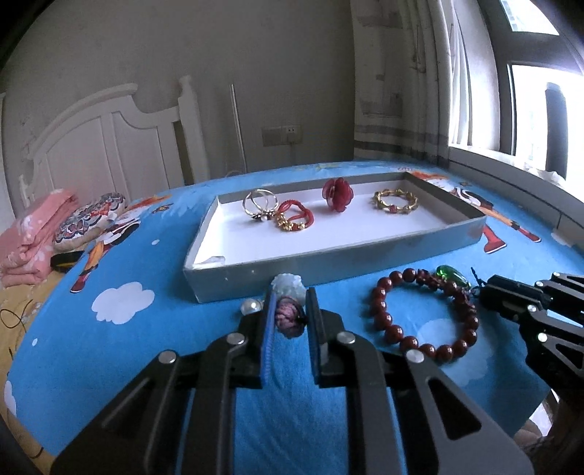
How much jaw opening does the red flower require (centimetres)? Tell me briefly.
About 3.6 cm across.

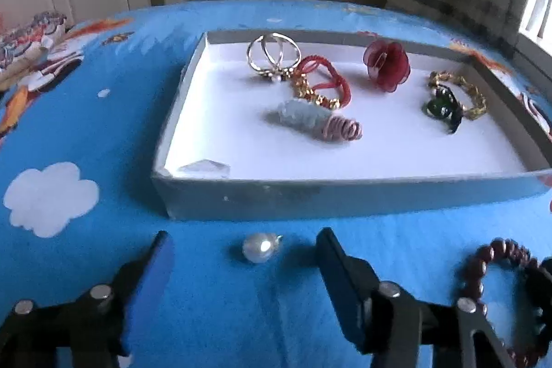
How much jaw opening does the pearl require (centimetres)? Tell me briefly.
About 1.7 cm across.

